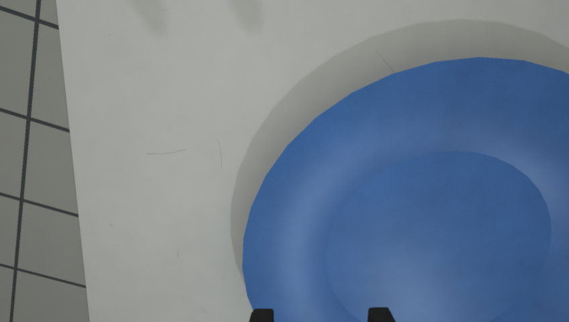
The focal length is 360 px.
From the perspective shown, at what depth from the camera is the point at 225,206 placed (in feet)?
0.69

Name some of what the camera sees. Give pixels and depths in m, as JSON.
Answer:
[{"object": "plate", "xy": [422, 201], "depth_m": 0.205}]

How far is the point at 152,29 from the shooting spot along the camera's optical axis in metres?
0.18

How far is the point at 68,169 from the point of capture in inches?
8.11

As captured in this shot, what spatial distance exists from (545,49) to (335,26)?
0.346 feet

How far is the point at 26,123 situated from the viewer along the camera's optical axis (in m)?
0.20

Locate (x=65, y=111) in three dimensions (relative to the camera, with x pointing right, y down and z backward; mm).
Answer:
(-117, -27, -194)

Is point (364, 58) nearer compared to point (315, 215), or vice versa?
point (364, 58)

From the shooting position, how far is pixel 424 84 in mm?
172

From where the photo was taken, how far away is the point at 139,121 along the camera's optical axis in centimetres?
19.3

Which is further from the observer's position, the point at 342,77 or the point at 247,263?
the point at 247,263

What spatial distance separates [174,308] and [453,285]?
18.0 centimetres

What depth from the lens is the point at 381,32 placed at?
176 mm

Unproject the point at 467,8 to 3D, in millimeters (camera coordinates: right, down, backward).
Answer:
(87, -73, -172)

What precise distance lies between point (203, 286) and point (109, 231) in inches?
2.64

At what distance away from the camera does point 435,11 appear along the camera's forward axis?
0.17 meters

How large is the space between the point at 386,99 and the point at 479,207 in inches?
3.53
